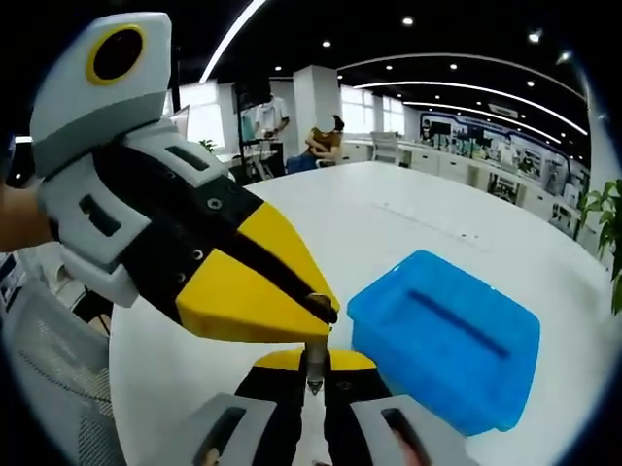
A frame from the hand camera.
Input: Find the depth of the surface at x=429, y=344.
Output: Approx. 16.5 cm
Input: How far from the tweezers at pixel x=313, y=382 is the surface at x=167, y=172?
Output: Approx. 12.0 cm
Input: Tell me the distance from the viewpoint to the tweezers at pixel x=313, y=382.
Output: Approx. 9.2 cm
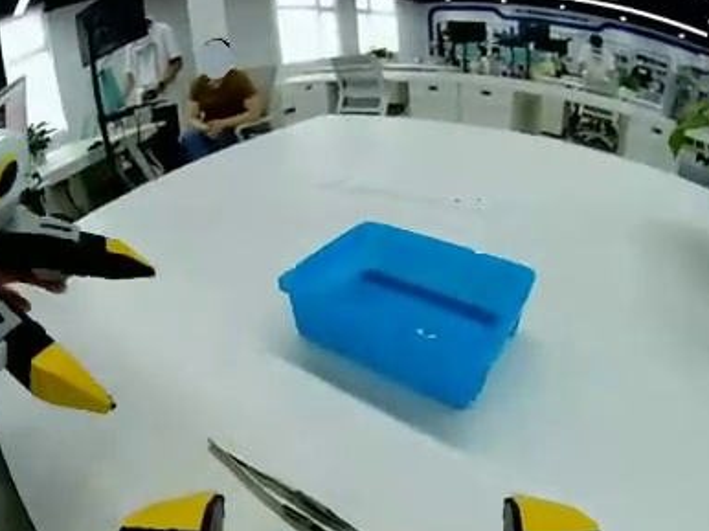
Input: Find the depth of the tweezers at pixel x=291, y=497.
Output: Approx. 20.3 cm
Input: How far from the surface at x=410, y=504 is the tweezers at pixel x=291, y=497?
Output: Approx. 7.2 cm
Input: Tell me the distance from the viewpoint to the surface at x=493, y=469.
Output: Approx. 20.8 cm
